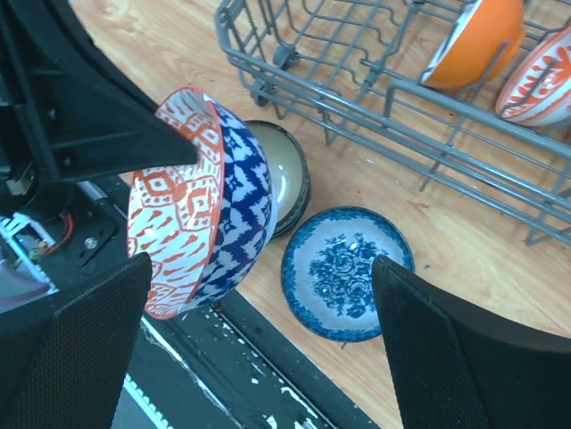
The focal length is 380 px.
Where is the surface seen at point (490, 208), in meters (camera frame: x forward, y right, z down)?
(0.412, 0.218, -0.006)

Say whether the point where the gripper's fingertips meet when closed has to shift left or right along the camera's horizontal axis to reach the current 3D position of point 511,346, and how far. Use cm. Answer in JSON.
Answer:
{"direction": "right", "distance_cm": 4.8}

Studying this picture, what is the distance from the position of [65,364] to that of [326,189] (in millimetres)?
375

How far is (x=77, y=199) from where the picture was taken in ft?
1.576

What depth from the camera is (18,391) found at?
73 millimetres

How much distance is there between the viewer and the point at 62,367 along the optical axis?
88 millimetres

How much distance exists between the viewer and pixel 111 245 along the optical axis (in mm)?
463

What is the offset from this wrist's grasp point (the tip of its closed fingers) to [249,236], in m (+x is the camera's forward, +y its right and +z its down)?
(0.016, -0.006, -0.009)

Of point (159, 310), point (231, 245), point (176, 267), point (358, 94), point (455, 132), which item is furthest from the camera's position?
point (358, 94)

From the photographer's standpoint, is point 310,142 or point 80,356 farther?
point 310,142

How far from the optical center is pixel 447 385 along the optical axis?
86 mm

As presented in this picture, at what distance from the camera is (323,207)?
441mm

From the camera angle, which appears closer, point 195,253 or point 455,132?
point 195,253

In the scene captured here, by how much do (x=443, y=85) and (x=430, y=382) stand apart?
360 millimetres

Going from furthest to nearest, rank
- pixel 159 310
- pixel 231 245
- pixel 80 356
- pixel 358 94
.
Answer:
pixel 358 94 → pixel 159 310 → pixel 231 245 → pixel 80 356

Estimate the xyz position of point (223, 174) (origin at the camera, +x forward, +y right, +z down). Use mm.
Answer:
(150, -24, -16)

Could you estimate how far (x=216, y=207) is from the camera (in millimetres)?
161

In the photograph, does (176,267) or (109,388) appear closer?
(109,388)

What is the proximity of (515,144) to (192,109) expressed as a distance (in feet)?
1.215

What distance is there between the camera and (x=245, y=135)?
173 millimetres

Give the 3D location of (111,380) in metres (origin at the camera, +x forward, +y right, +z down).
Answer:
(0.114, -0.053, 0.050)

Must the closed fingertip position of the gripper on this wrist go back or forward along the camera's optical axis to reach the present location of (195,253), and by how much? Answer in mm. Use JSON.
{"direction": "forward", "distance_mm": 66}

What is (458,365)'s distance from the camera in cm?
8.1

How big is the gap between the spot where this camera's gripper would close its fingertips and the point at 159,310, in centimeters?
6.9

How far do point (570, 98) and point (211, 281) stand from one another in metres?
0.345

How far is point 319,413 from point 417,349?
0.332 meters

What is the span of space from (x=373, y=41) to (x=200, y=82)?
0.230 m
